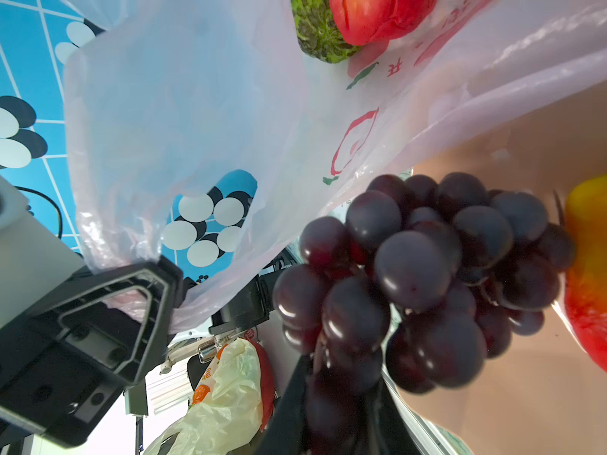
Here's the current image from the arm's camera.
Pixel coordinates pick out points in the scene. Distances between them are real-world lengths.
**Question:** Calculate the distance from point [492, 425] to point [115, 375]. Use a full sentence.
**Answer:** Taking depth into account, point [492, 425] and point [115, 375] are 0.23 metres apart.

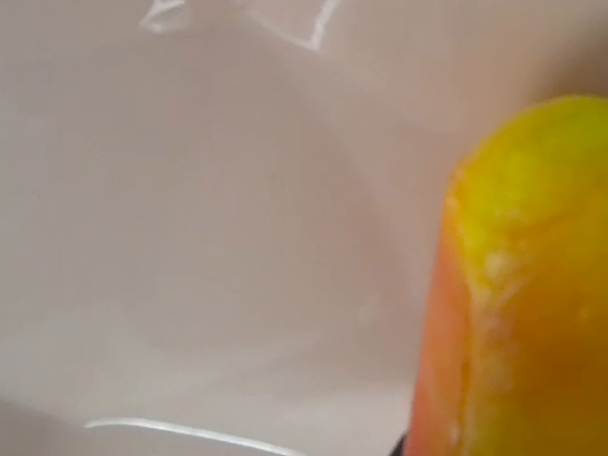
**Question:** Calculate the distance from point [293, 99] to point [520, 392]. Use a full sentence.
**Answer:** Taking depth into account, point [293, 99] and point [520, 392] are 0.04 metres apart.

